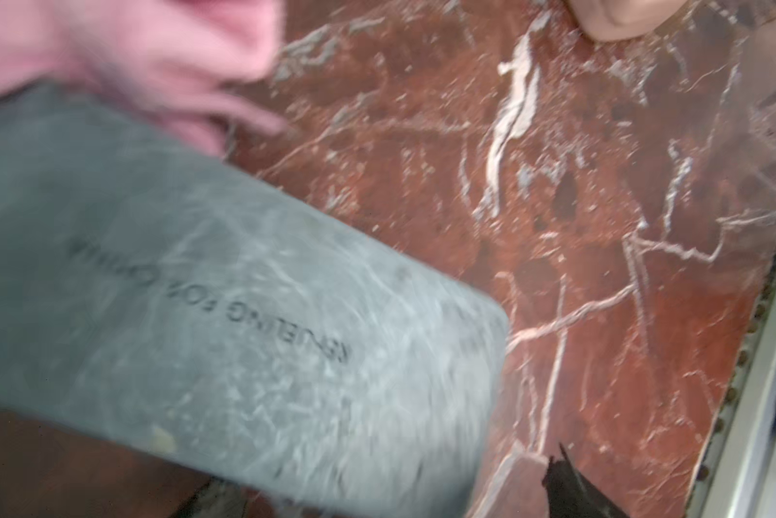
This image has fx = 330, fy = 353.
<question>How long is a straight line from the fingertips to the cloth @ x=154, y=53? No need to be exact.</question>
<answer>About 12 cm from the cloth.</answer>
